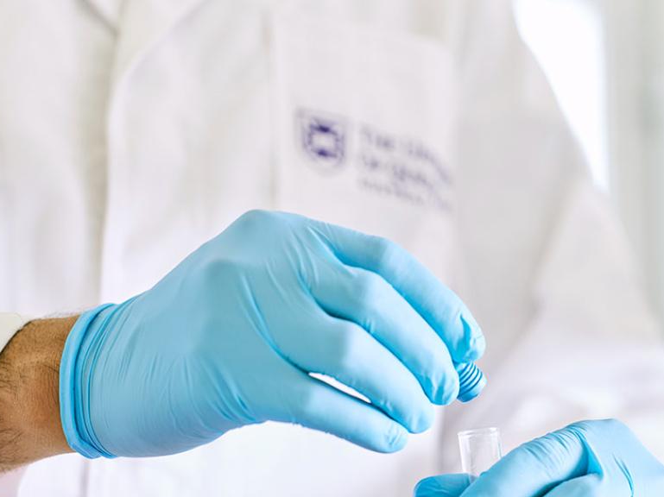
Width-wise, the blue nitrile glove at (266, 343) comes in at nine centimetres.
